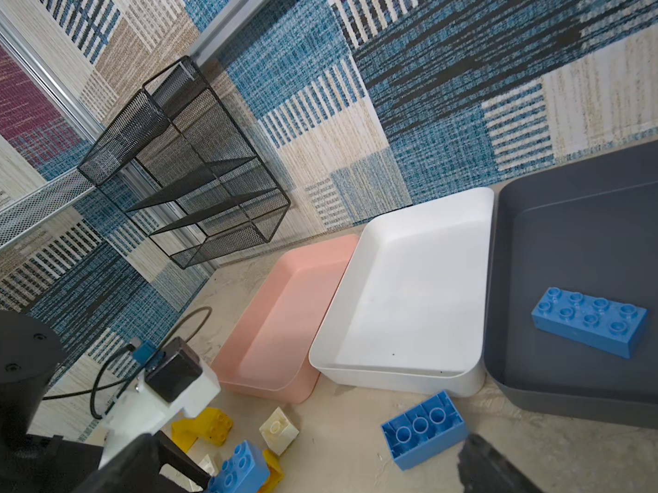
Which way is the dark grey tray @ [634, 226], left or right of the gripper jaws? Answer in JSON.
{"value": "right"}
Does the end effector need a leftward or rightward shift to align with the white rounded plastic tray @ [399, 336]? Answer in JSON.
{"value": "right"}
How far must you still advance to be level with the dark grey tray @ [634, 226]? (Unit: cm) Answer in JSON.
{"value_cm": 22.0}
Along the gripper's forward direction, how far do the fingertips have left to the blue studded plastic lego brick @ [593, 320]? (Unit: cm) Answer in JSON.
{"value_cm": 13.5}
need to line the fingers up with the blue studded plastic lego brick @ [593, 320], which way, left or right? Answer in JSON.
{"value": "right"}
How much approach distance remains between the fingertips and the white rounded plastic tray @ [399, 336]? (Unit: cm) Answer in JSON.
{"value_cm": 23.1}
